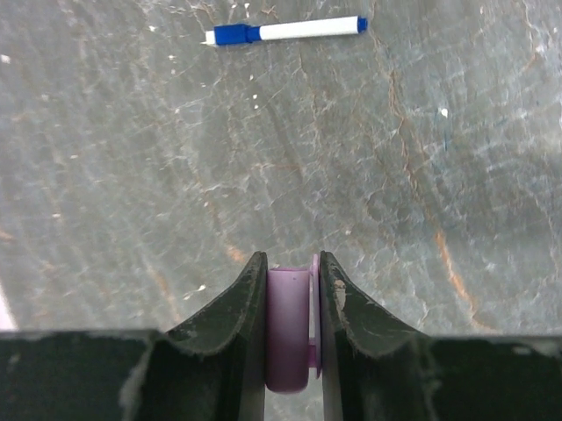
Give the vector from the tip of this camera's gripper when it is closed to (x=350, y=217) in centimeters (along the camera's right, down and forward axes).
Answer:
(4.6, -1.4, 12.9)

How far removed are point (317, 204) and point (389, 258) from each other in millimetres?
66

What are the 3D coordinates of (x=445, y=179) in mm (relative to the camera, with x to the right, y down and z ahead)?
(108, -20, 243)

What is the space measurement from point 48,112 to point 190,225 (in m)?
0.179

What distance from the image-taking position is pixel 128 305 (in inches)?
16.25

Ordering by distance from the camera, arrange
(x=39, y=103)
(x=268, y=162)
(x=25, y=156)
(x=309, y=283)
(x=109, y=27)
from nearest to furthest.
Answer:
(x=309, y=283) < (x=268, y=162) < (x=109, y=27) < (x=39, y=103) < (x=25, y=156)

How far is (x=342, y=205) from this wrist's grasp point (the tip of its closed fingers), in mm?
137

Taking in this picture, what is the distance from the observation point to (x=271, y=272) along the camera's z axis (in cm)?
11.7

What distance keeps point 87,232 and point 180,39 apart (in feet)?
0.746

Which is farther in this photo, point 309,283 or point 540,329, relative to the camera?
point 540,329

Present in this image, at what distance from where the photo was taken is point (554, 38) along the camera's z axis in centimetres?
19.8

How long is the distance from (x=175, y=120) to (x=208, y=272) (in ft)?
0.450

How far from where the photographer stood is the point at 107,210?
381mm

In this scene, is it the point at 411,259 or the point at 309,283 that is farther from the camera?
the point at 411,259

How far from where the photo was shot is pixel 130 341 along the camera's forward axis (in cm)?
3.5

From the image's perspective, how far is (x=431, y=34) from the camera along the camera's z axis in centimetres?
22.2

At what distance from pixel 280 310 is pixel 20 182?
0.438 meters

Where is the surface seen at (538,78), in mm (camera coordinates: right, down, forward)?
(146, -75, 207)

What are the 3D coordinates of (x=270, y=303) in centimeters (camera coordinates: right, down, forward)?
(-0.2, 2.3, 9.3)

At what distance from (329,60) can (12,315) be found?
526 millimetres

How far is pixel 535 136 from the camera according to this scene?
0.215m

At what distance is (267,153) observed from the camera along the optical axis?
11.43 inches

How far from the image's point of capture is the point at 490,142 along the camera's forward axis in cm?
22.6

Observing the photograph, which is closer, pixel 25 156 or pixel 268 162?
pixel 268 162

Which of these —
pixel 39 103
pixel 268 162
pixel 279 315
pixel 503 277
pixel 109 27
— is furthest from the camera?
pixel 39 103

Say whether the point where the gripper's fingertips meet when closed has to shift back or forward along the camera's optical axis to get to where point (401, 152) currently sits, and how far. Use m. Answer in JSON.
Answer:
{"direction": "forward", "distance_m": 0.101}

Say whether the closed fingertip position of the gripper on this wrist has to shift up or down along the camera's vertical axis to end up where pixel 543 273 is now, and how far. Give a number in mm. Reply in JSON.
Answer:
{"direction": "down", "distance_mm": 22}
